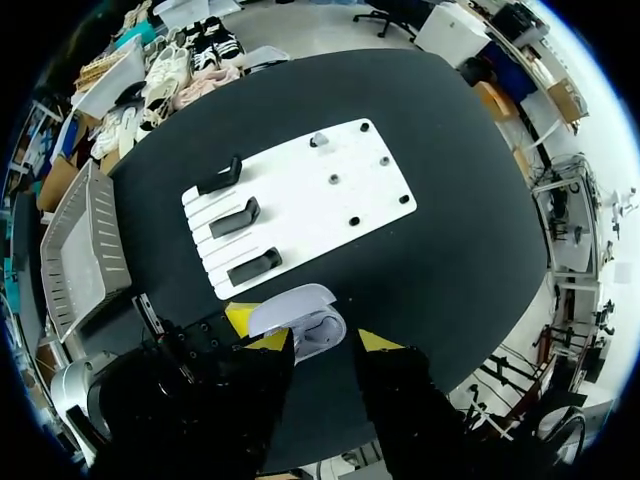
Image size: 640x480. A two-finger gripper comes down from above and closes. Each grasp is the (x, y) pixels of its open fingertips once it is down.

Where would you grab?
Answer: [[233, 208], [246, 237]]

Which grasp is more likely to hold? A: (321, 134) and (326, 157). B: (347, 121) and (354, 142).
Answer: A

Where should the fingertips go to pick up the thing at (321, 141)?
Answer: [[304, 150], [332, 142]]

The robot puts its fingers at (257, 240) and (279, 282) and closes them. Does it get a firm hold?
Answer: Yes

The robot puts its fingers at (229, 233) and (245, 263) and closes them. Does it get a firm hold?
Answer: No

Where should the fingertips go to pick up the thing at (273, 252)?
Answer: [[249, 250], [265, 282]]

